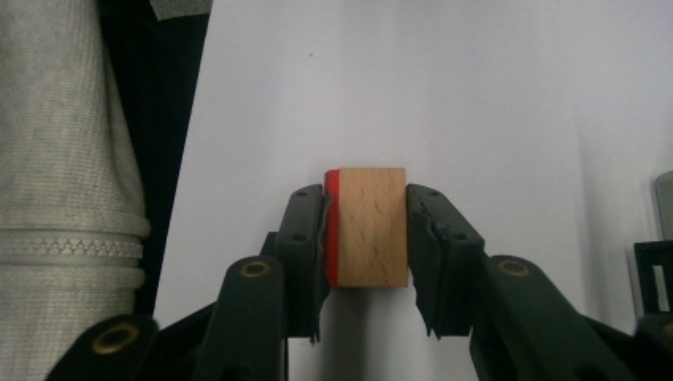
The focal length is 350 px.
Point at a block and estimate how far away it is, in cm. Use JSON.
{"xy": [365, 234], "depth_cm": 8.6}
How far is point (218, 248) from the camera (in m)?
0.117
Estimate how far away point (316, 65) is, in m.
0.132
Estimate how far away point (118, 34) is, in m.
0.220
